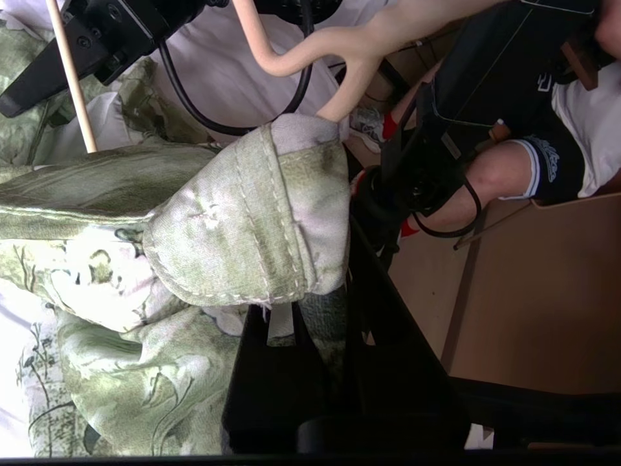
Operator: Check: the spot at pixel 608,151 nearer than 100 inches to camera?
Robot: yes
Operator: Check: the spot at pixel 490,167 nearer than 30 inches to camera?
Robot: no
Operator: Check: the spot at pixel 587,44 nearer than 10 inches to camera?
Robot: no
